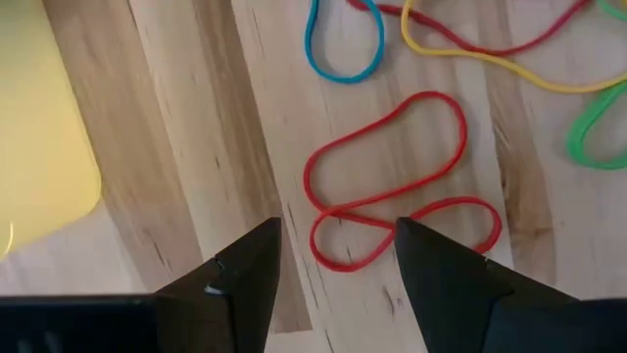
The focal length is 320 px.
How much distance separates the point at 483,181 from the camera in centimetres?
11.5

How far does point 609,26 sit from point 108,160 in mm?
192

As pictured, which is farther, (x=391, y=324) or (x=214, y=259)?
(x=391, y=324)

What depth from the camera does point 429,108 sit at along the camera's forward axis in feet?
0.372

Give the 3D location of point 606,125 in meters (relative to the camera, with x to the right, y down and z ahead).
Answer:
(0.096, -0.018, 0.104)

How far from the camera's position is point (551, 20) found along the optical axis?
0.102m

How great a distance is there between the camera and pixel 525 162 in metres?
0.110

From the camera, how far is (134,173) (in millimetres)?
137

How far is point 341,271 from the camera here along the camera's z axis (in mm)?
129

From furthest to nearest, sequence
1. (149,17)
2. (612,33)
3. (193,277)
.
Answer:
(149,17)
(612,33)
(193,277)

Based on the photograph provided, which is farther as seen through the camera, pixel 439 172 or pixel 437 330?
pixel 439 172

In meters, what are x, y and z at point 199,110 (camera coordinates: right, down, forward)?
(-0.046, -0.027, 0.126)

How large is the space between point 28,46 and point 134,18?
0.048 metres

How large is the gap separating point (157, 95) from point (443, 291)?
125mm

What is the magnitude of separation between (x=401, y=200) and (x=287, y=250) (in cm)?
5.1

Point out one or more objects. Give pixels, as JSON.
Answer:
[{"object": "twisted red band", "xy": [417, 184]}]

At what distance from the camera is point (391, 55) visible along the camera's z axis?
4.41 inches

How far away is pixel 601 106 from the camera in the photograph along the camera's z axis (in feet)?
0.338
